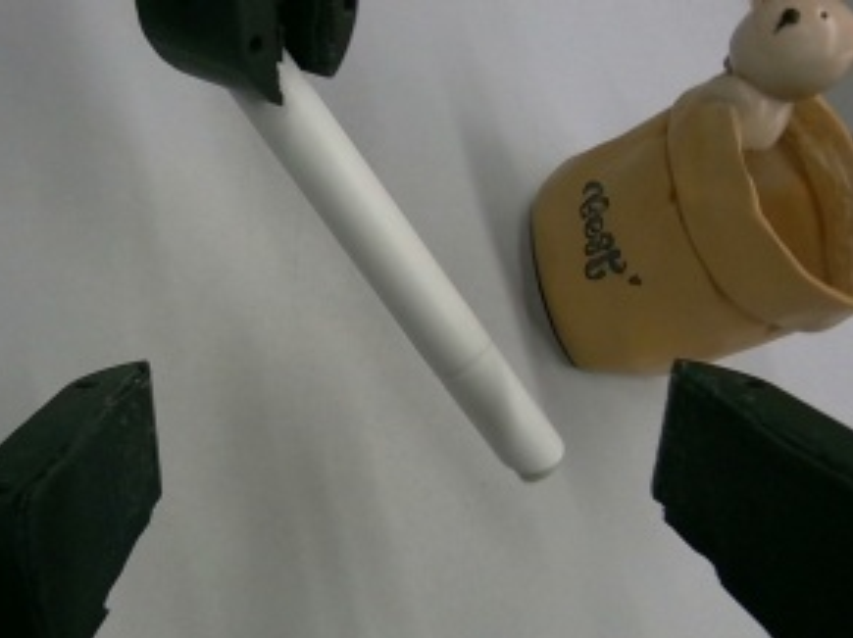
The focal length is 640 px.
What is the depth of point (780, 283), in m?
0.16
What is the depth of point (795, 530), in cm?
7.0
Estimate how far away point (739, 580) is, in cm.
7.9
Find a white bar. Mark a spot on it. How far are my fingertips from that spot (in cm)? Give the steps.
Where the fingertips would meet: pixel (399, 401), depth: about 11.2 cm
White bar: pixel (301, 127), depth: about 11.4 cm
Forward = object depth - fingertip depth = 11.4 - 11.2 = 0.2 cm
Right of the fingertips: about -1.7 cm
Down from the fingertips: about -4.9 cm
Total distance = sqrt(forward^2 + right^2 + down^2) = sqrt(0.2^2 + (-1.7)^2 + (-4.9)^2) = 5.2 cm
